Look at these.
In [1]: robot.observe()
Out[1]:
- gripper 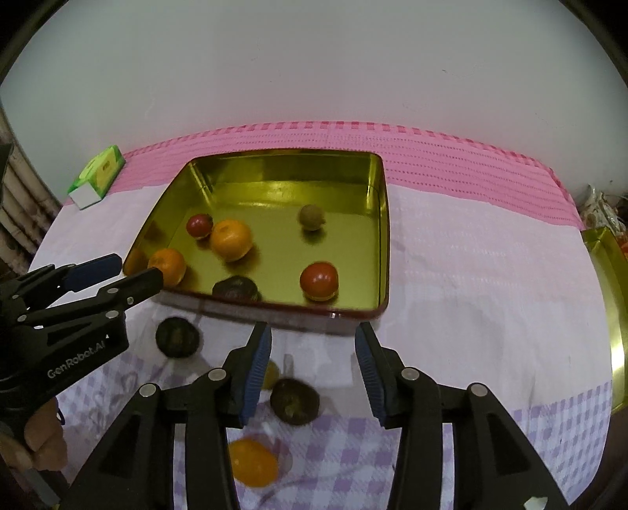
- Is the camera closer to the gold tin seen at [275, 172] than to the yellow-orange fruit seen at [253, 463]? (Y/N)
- N
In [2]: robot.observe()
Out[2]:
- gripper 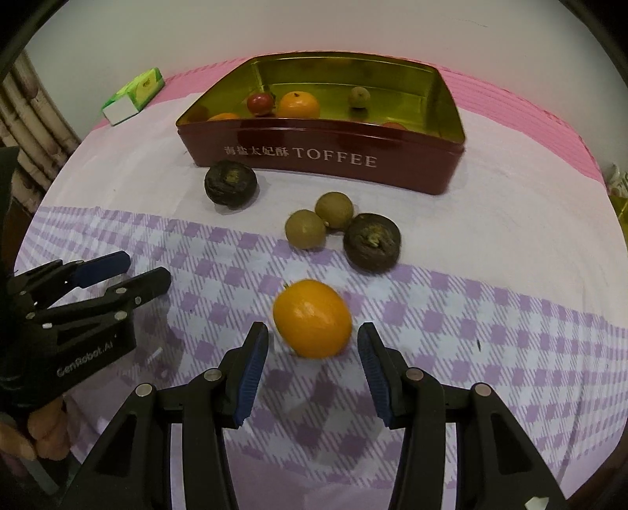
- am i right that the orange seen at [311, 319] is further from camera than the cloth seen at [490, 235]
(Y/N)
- N
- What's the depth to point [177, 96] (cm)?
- 31.0 cm
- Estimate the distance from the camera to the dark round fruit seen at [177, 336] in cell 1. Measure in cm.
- 17.1 cm
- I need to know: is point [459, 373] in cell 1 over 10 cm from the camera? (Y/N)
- Y
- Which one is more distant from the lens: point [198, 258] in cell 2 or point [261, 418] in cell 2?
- point [198, 258] in cell 2
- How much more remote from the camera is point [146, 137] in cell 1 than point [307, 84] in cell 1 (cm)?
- 9.7 cm
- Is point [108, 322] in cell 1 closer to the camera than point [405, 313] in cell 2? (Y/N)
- Y
